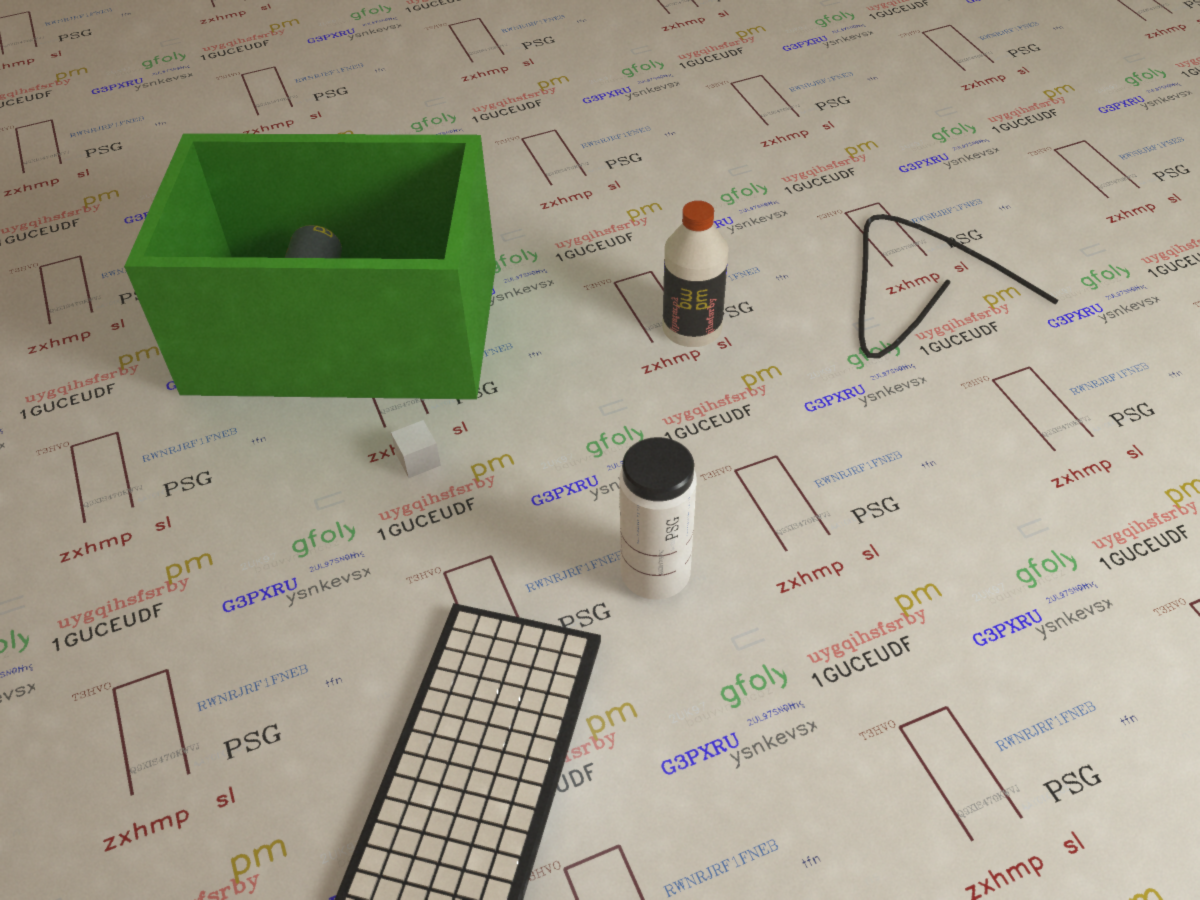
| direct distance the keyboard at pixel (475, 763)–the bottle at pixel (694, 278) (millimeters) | 505 |
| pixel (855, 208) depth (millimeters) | 1358 |
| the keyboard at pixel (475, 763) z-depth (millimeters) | 916 |
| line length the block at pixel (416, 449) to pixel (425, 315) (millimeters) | 124 |
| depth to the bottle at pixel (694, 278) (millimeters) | 1149 |
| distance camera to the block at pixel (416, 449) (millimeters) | 1097 |
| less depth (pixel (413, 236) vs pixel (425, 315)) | pixel (425, 315) |
